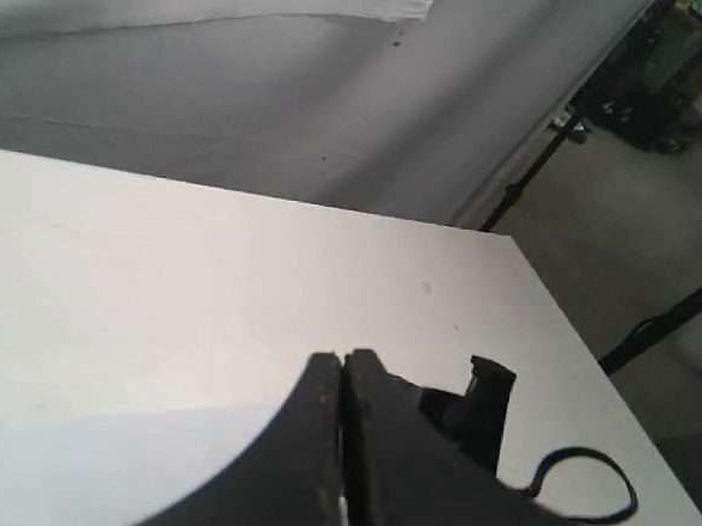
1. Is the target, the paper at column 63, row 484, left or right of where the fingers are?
Left for the paper at column 63, row 484.
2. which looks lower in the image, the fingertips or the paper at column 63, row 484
In the image, the paper at column 63, row 484 appears lower than the fingertips.
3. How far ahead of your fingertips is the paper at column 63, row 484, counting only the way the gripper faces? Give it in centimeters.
About 23.5 cm, forward only.
